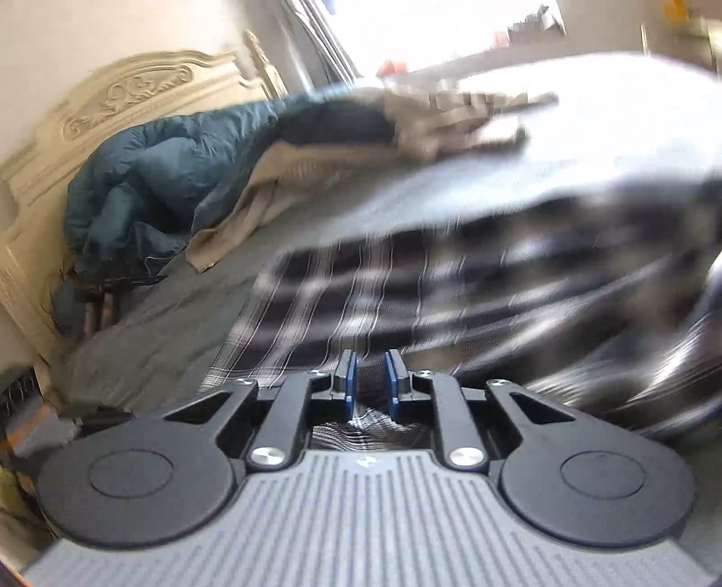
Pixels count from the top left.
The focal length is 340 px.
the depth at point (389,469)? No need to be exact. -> The depth of point (389,469) is 6 cm.
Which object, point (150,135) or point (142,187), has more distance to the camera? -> Of point (150,135) and point (142,187), the camera is farther from point (150,135).
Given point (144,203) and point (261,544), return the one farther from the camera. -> Of point (144,203) and point (261,544), the one sitting further away is point (144,203).
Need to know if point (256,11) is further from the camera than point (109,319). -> yes
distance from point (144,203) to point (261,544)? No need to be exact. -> The straight-line distance between point (144,203) and point (261,544) is 105 cm.
